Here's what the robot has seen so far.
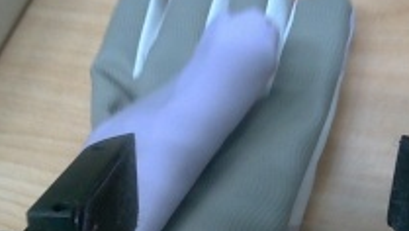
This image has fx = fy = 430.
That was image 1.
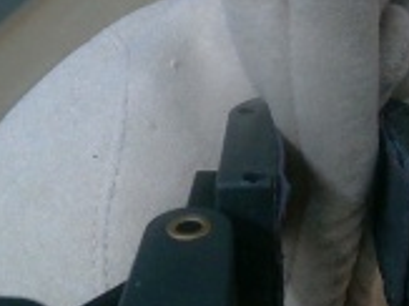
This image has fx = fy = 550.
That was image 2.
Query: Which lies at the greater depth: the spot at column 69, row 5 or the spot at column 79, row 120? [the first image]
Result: The spot at column 69, row 5.
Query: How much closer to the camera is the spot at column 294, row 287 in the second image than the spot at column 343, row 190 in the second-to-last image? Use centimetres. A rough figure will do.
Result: 6 cm.
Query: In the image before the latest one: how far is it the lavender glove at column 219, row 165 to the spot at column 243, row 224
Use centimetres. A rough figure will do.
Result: ~2 cm.
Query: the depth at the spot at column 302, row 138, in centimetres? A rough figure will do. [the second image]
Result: ~9 cm.
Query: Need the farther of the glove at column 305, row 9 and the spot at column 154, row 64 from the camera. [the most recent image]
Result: The spot at column 154, row 64.
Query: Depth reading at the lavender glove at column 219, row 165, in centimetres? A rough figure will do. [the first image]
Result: ~15 cm.
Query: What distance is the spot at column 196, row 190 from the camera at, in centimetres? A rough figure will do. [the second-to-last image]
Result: ~15 cm.
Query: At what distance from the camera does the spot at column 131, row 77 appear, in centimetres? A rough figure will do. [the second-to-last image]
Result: ~18 cm.
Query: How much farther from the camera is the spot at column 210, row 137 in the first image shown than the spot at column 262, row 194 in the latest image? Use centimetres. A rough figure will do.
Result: 6 cm.
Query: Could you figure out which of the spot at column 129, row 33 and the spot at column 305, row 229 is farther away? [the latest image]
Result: The spot at column 129, row 33.
